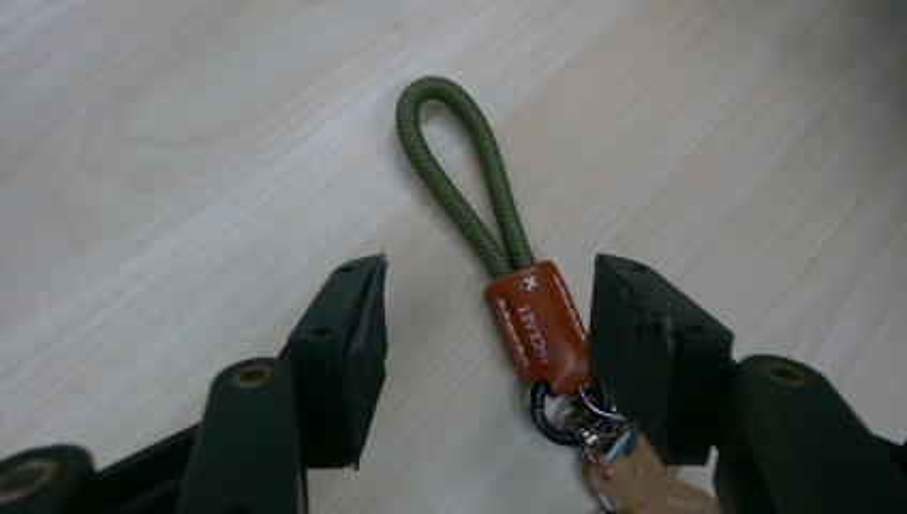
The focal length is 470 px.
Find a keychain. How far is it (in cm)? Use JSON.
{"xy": [634, 487], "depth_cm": 14.5}
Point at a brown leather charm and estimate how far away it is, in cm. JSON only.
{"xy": [531, 298], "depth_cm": 13.8}
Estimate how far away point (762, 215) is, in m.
0.173
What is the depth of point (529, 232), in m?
0.154
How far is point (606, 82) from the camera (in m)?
0.165
